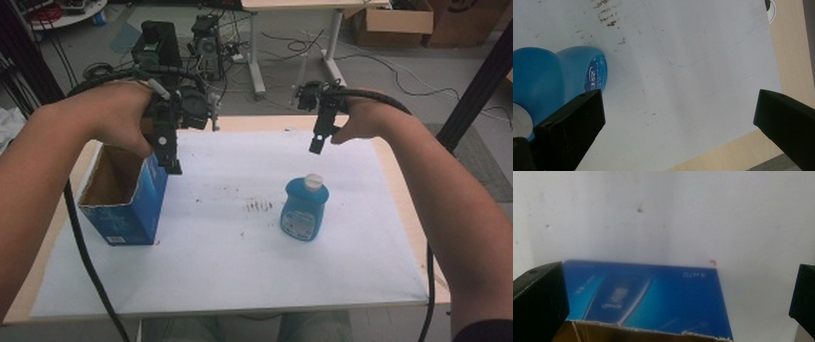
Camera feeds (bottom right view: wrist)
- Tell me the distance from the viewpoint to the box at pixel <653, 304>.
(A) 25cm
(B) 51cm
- (A)
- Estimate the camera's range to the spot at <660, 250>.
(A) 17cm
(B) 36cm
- (B)
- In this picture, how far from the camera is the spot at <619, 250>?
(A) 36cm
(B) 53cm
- (A)
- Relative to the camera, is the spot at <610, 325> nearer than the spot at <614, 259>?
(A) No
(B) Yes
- (B)
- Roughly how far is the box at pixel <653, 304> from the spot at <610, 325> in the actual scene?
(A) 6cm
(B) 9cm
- (A)
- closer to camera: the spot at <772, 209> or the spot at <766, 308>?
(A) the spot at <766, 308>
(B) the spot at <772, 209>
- (B)
